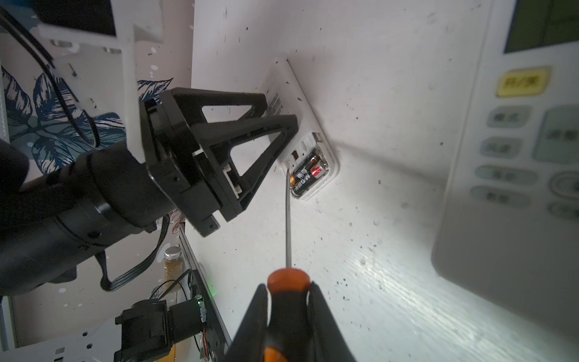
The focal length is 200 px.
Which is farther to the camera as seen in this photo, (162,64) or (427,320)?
(162,64)

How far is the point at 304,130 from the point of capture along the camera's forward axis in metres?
0.167

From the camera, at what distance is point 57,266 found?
0.130 m

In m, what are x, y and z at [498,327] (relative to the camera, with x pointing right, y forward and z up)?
(0.092, 0.089, -0.061)

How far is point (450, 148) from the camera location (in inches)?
3.93

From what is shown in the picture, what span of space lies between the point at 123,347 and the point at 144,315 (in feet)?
0.147

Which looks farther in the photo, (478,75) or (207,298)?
(207,298)

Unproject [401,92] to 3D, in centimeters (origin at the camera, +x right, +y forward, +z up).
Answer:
(6.5, 11.7, 4.6)

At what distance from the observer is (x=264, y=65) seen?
0.238 m

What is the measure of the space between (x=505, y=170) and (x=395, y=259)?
71 millimetres

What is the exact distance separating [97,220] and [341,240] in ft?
0.537

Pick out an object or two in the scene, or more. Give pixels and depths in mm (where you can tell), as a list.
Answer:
- remote (302,103): 171 mm
- screwdriver (288,225)
- batteries (305,175): 168 mm

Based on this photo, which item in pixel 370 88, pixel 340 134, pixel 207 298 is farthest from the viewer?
pixel 207 298

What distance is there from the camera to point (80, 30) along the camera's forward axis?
8.1 centimetres

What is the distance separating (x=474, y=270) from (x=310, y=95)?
5.96 inches

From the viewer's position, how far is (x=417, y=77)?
110mm

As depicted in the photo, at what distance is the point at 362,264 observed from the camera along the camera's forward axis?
0.141 meters

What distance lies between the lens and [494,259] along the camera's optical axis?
7.9cm
